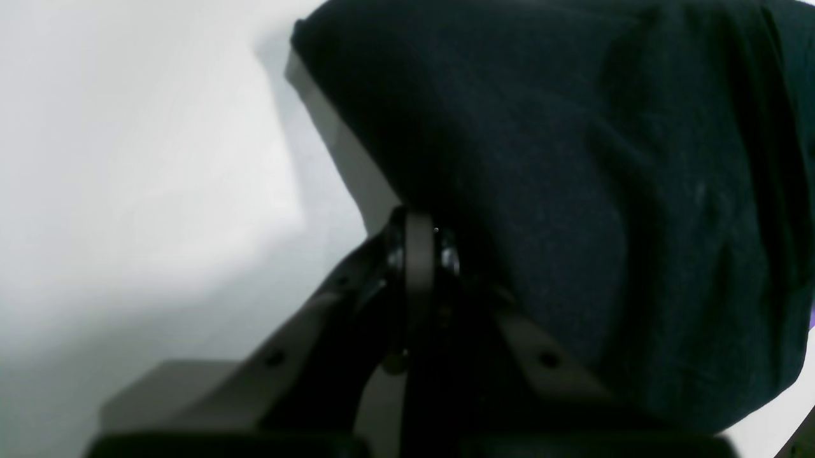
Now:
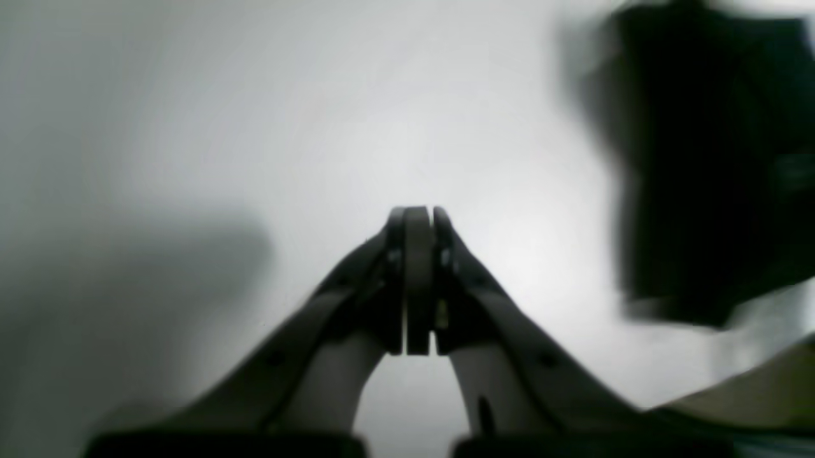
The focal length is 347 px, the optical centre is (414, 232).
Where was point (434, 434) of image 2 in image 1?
out of view
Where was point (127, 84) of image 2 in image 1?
out of view
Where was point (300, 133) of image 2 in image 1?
out of view
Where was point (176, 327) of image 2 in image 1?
out of view
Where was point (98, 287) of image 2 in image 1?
out of view
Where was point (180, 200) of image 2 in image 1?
out of view
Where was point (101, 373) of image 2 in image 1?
out of view
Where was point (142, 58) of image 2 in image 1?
out of view
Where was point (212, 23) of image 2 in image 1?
out of view
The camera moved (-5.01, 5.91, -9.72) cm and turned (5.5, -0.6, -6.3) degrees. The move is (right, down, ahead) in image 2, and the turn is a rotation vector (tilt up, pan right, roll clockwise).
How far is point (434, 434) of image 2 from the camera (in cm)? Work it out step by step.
In image 1: out of view, so can't triangulate
Depth ~ 18.2 cm
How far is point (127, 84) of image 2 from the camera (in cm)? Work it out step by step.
In image 1: out of view, so can't triangulate
Depth ~ 15.9 cm
